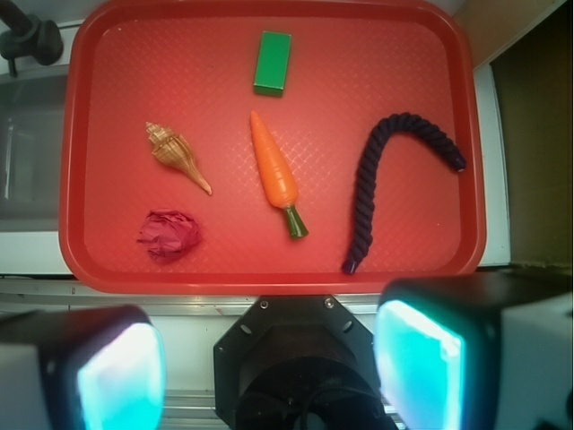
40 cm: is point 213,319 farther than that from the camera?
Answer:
no
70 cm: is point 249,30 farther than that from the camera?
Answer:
no
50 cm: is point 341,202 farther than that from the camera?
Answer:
no
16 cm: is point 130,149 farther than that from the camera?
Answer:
yes
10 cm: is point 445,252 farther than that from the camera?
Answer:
yes
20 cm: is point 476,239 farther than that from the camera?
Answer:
yes
